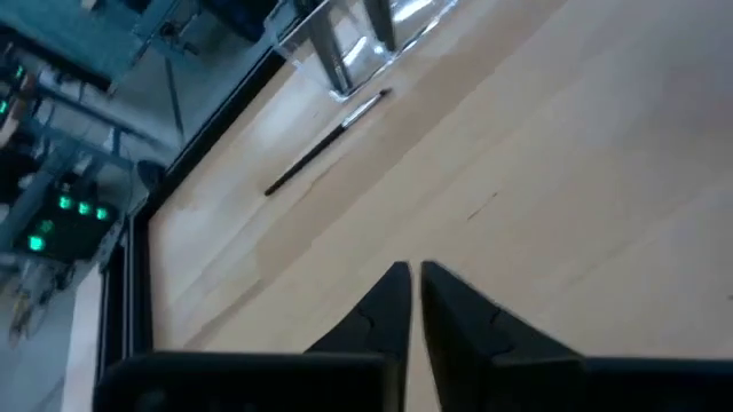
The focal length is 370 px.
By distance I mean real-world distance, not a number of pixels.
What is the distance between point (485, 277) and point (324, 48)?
0.758 feet

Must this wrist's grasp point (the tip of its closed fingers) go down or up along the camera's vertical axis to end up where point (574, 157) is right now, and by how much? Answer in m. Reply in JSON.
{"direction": "up", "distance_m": 0.047}

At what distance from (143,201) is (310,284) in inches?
12.84

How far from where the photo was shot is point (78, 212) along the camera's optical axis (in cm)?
261.9

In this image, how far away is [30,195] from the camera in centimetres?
243.8

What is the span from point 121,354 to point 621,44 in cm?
49.0

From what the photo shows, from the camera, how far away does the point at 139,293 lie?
405 millimetres

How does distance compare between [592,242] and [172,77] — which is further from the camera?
[172,77]

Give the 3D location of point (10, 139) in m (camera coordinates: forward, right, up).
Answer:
(2.490, -2.431, 0.477)

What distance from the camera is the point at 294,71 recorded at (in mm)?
407

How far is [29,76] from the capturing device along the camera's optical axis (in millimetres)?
2630

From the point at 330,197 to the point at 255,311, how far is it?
0.11m

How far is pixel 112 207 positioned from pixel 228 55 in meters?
1.45

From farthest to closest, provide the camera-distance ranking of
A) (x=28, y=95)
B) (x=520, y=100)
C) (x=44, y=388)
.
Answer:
1. (x=28, y=95)
2. (x=44, y=388)
3. (x=520, y=100)

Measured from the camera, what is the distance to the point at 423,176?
0.25 meters

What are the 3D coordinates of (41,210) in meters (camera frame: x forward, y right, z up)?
(2.508, -2.242, -0.003)

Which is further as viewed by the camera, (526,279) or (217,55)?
(217,55)

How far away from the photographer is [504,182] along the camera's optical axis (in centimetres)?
21.8

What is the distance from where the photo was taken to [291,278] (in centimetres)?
29.2

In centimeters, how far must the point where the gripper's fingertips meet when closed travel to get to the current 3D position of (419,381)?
12.2

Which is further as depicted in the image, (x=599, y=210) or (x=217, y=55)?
(x=217, y=55)

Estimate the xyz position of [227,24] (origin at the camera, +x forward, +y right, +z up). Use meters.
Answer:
(2.930, -1.136, 1.472)

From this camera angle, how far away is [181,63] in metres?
3.04

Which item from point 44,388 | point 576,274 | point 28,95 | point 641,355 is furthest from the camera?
point 28,95

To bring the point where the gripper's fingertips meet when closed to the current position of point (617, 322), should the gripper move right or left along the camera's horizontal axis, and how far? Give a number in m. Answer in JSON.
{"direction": "right", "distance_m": 0.100}

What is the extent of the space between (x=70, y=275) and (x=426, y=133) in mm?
3334

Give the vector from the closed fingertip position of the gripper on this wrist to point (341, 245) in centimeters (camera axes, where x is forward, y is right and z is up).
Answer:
(16.4, -3.1, -0.7)
